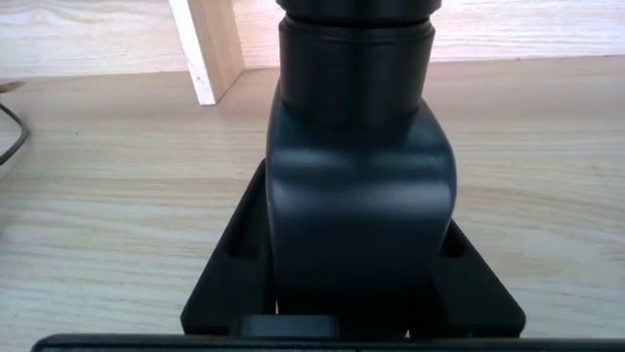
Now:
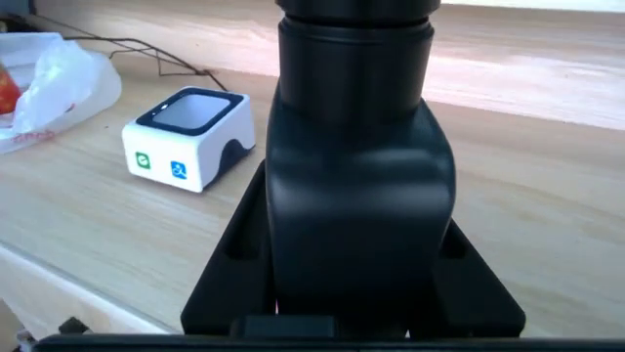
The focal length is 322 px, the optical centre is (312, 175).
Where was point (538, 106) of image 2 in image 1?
[472, 44]
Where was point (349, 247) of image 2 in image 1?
on the gripper
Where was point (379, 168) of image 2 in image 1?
on the gripper
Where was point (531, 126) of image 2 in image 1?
[470, 75]
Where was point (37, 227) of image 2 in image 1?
out of view
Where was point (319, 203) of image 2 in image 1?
on the gripper
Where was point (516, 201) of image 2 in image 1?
[485, 228]
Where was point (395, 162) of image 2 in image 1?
on the gripper
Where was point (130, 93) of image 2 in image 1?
out of view
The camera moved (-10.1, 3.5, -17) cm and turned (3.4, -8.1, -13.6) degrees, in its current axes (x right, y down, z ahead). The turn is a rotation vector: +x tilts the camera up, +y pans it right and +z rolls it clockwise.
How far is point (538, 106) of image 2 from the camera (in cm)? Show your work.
In image 1: (472, 44)
Lens distortion: small
Without the rotation = (472, 44) rotated by (-3.4, 8.1, 13.6) degrees = (556, 104)
Parallax in x = 556 − 538 = 18 px
Pixels from centre = 556 − 312 = 244 px
Depth = (focal length × move right − pixels from centre × move ahead) ÷ parallax = (322 × (-10.1) − 244 × (-17)) ÷ 18 = (-3252.2 − (-4148)) ÷ 18 = 895.8 ÷ 18 = 49.8 cm
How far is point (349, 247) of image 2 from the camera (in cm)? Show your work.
In image 1: it moves with the camera, so can't triangulate
Depth by eye ≈ 6.8 cm
